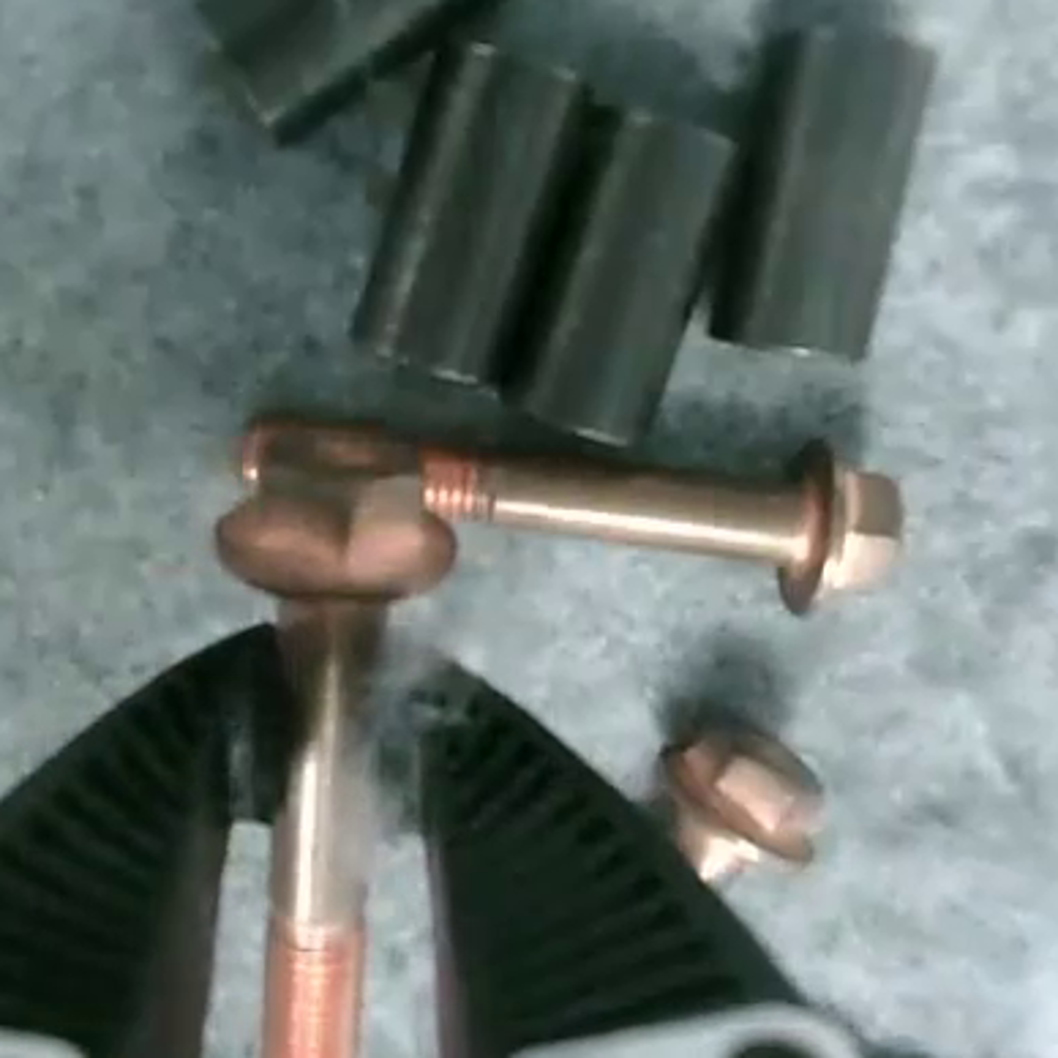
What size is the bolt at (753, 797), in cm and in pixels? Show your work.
Actual size ≈ 1.7 cm
Edges: (675, 815), (819, 783)
Apparent size = √((819 − 675)² + (815 − 783)²) = 148 px
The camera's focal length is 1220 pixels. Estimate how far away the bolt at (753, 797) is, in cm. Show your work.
Depth = focal length × actual size ÷ apparent size = 1220 × 1.7 ÷ 148 = 14.0 cm
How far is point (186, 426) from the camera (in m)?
0.145
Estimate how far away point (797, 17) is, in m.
0.139
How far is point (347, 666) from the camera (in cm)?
11.5
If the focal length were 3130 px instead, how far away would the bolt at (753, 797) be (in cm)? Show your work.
Depth = focal length × actual size ÷ apparent size = 3130 × 1.7 ÷ 148 = 36.0 cm
